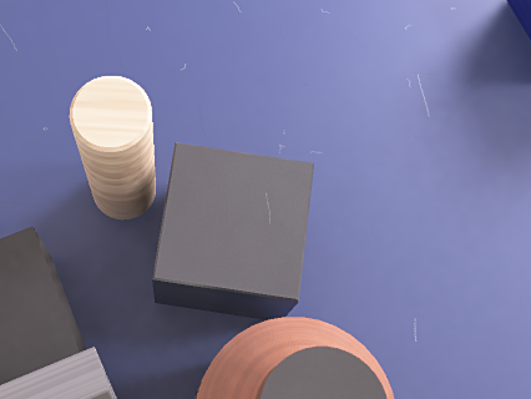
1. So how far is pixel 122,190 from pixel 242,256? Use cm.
Approx. 5.2 cm.
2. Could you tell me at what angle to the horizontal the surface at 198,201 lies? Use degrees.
Approx. 0 deg.
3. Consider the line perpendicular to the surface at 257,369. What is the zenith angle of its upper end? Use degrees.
Approx. 62 deg.
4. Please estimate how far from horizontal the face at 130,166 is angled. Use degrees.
Approx. 90 deg.
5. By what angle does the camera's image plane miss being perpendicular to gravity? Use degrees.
Approx. 17 deg.
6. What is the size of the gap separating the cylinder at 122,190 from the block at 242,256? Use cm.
Approx. 0.7 cm.
